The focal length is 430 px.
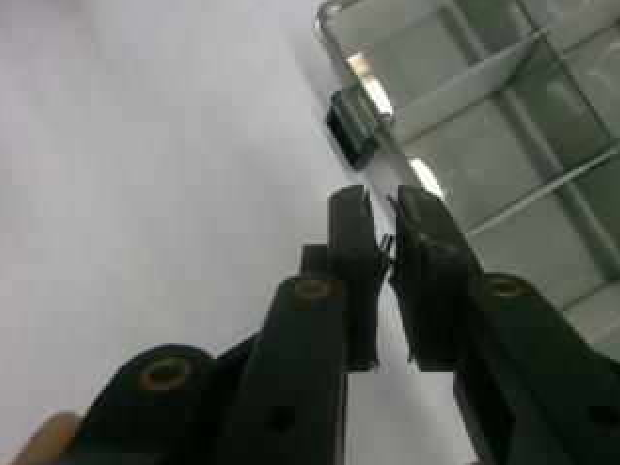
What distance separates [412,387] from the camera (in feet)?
0.58

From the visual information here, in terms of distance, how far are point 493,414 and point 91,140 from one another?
8.18 inches

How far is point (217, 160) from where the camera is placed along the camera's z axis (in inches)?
7.85

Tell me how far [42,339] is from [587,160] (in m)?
0.24

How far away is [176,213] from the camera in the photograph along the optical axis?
20.0cm

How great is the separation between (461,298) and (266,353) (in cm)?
3.7

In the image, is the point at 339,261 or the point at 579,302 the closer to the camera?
the point at 339,261

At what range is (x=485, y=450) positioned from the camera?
67mm

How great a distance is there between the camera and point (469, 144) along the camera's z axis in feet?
0.60

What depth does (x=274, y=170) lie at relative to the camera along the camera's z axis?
0.20 m

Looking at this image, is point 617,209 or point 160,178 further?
point 160,178

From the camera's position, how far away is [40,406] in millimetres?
203

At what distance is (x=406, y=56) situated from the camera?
18.9 cm

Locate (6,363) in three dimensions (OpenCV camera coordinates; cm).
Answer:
(-13.7, 6.0, 20.7)

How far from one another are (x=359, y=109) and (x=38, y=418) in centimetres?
19.5

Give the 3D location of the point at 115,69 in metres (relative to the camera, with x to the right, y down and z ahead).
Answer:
(-0.092, -0.077, 0.212)

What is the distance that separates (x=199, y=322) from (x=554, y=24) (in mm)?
182

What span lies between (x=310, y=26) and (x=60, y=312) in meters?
0.17

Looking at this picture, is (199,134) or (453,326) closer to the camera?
(453,326)

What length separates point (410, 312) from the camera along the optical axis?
86mm

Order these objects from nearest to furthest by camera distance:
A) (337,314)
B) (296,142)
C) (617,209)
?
(337,314) → (617,209) → (296,142)

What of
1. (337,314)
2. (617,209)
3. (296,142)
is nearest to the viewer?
(337,314)

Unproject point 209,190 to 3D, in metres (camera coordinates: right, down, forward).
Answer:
(-0.045, -0.019, 0.199)
